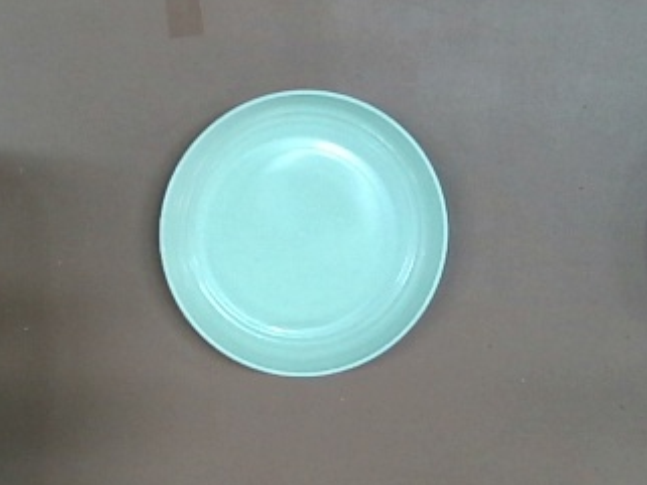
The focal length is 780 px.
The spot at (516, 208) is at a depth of 58.2 cm.
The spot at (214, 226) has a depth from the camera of 54.6 cm.
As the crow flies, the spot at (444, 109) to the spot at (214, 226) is 18.3 cm.
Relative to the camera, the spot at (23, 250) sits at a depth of 54.0 cm.
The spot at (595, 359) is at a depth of 60.2 cm.
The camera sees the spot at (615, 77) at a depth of 58.1 cm.
